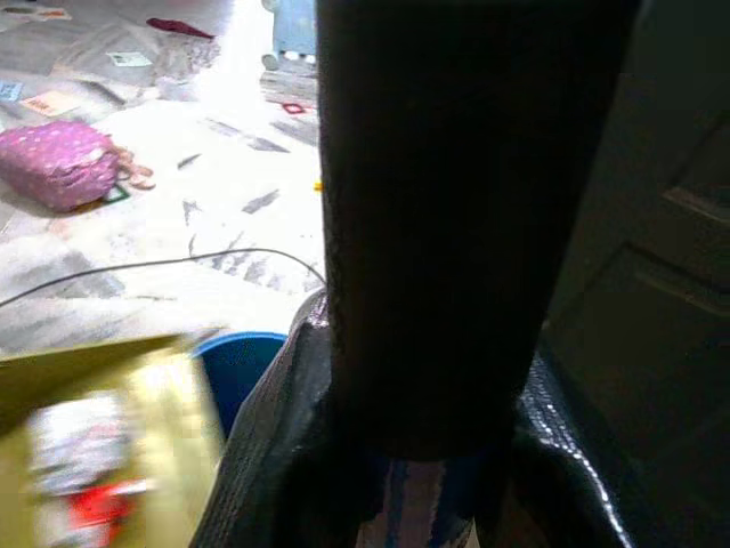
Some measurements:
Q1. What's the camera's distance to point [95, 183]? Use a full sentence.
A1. The range from the camera to point [95, 183] is 110.6 cm.

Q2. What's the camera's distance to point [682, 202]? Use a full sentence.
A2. The range from the camera to point [682, 202] is 50.3 cm.

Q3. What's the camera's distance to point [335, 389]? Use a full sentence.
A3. The range from the camera to point [335, 389] is 6.2 cm.

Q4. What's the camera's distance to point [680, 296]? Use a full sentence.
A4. The range from the camera to point [680, 296] is 55.7 cm.

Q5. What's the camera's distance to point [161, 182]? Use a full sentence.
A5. The range from the camera to point [161, 182] is 125.9 cm.

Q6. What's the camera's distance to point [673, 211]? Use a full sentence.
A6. The range from the camera to point [673, 211] is 51.3 cm.

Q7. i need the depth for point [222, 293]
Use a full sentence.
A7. The estimated depth of point [222, 293] from the camera is 103.0 cm.

